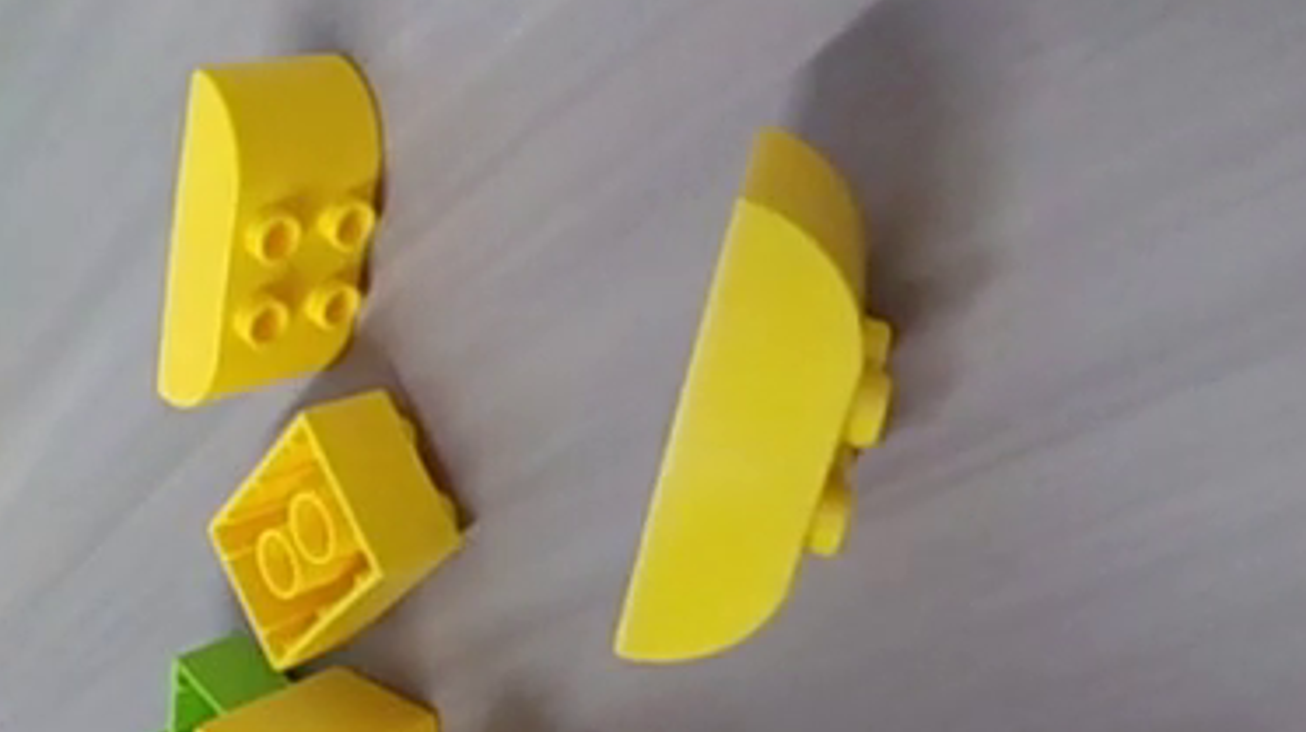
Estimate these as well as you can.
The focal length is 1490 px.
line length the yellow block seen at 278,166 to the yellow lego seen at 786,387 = 11 cm
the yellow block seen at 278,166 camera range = 23 cm
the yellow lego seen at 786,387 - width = 2 cm
